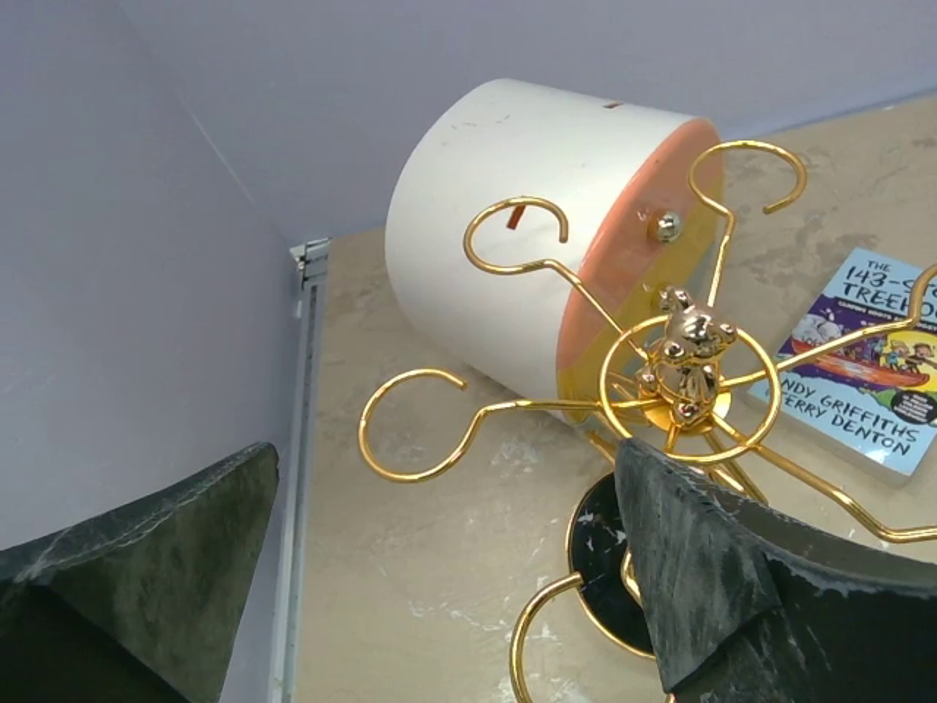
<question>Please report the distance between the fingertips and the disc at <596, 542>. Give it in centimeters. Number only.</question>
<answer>35.2</answer>
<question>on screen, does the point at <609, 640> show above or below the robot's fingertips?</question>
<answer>below</answer>
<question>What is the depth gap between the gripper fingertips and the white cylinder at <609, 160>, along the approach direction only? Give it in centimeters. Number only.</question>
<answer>24.0</answer>
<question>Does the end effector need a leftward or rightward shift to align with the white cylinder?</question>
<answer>right</answer>
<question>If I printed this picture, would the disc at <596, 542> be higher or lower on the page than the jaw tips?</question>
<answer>lower</answer>
